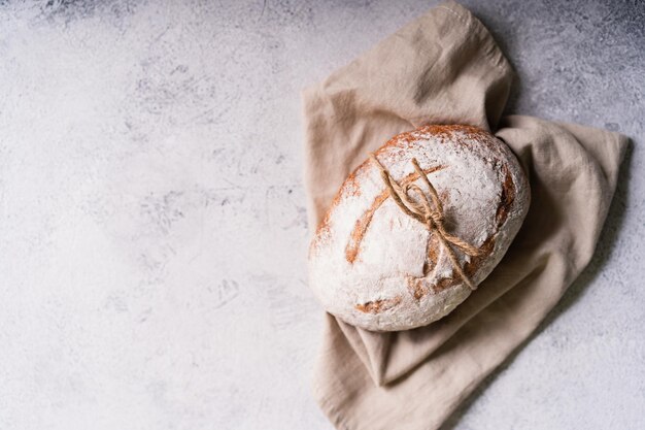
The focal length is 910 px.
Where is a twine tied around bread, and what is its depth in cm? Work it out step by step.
Position in the image: (428, 215)
Endpoints: (373, 154), (476, 288)
Span in pixels = sqrt((476 - 373)^2 + (288 - 154)^2) = 169 px
Physical span: about 15.2 cm
Distance from the camera = focal length * physical span / span in pixels = 910 * 15.2 / 169 = 81.8 cm
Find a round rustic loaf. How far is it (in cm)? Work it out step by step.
Position in the image: (406, 247)
Endpoints: (326, 309), (507, 146)
Span in pixels = sqrt((507 - 326)^2 + (309 - 146)^2) = 244 px
Physical span: about 22.7 cm
Distance from the camera = focal length * physical span / span in pixels = 910 * 22.7 / 244 = 84.7 cm
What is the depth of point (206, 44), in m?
0.958
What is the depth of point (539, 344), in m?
0.973
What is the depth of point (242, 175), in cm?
96.6
